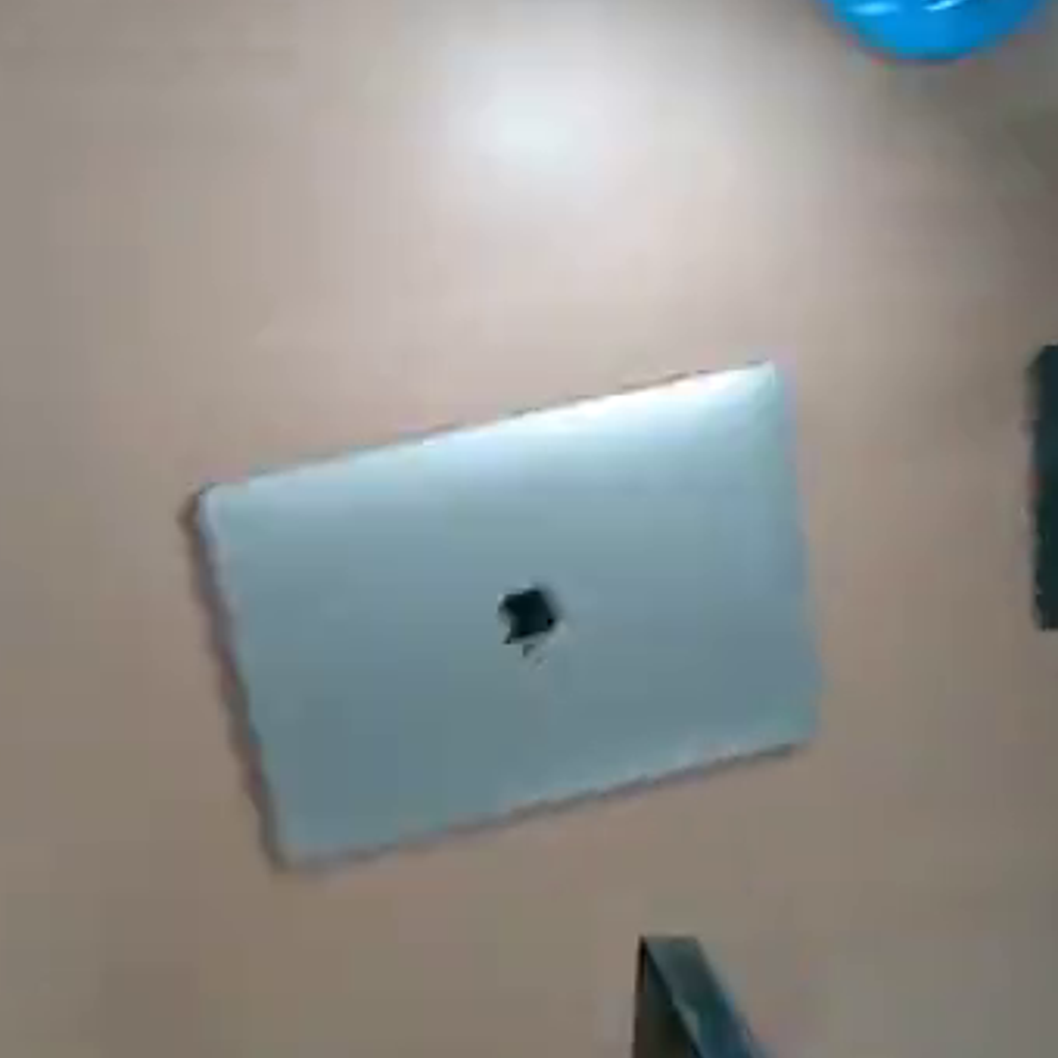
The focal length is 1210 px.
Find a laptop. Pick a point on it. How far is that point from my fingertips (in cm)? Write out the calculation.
Where the fingertips would meet: pixel (290, 953), depth ≈ 15.6 cm
Laptop: pixel (539, 608), depth ≈ 62.0 cm
Ahead = object depth − fingertip depth = 62.0 − 15.6 = 46.4 cm
Right of the fingertips ≈ 10.3 cm
Down from the fingertips ≈ -2.7 cm
Distance = √(ahead² + right² + down²) = √(46.4² + 10.3² + (-2.7)²) = 47.6 cm
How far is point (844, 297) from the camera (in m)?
0.610
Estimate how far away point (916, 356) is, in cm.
62.2
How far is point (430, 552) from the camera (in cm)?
60.5
